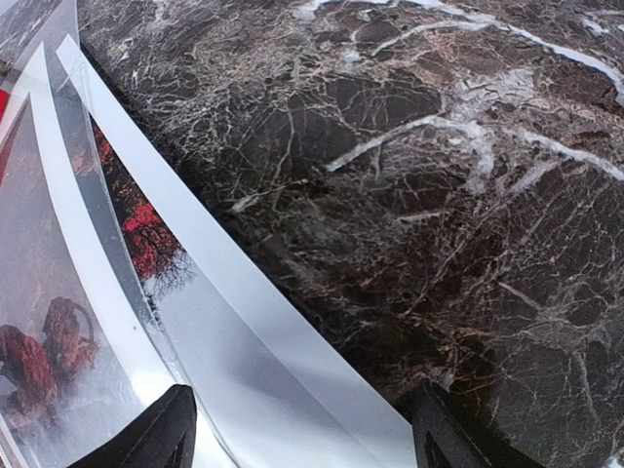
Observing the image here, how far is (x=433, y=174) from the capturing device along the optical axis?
0.101 metres

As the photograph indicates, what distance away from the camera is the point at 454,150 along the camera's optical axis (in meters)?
0.099

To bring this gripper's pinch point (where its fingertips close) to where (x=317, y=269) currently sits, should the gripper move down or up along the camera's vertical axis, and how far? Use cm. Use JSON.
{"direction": "up", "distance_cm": 4.0}

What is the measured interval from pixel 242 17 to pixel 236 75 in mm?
34

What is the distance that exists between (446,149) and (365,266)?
0.047 m

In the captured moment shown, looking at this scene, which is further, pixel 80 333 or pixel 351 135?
pixel 80 333

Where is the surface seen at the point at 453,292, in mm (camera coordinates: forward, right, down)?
(96, 47, 18)

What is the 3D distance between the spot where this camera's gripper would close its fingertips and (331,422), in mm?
16

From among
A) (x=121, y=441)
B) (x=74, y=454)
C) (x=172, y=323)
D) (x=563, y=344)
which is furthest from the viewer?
(x=74, y=454)

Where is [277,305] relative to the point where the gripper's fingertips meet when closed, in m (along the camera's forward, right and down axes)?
(0.015, -0.009, -0.028)

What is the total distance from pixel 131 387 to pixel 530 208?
17.4 centimetres

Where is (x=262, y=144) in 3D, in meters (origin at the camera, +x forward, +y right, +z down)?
(0.120, -0.015, -0.033)

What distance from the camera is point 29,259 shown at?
0.161m

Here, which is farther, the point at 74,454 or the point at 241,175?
the point at 74,454

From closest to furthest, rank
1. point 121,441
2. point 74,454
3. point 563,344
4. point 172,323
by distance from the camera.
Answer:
point 121,441, point 563,344, point 172,323, point 74,454

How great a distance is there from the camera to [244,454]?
0.357ft

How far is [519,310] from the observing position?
0.089m

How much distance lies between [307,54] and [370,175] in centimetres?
5.6

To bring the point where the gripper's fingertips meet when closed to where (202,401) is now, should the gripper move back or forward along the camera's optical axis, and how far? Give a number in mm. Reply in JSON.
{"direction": "forward", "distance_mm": 22}

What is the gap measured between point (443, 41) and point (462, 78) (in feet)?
0.057

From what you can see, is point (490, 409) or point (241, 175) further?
point (241, 175)

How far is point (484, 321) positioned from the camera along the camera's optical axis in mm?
92

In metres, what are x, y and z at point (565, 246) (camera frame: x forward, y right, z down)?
(0.085, 0.085, 0.004)

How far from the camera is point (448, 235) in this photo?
3.85 inches

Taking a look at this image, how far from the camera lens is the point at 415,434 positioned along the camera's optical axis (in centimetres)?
9.0

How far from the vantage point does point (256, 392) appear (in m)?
0.109
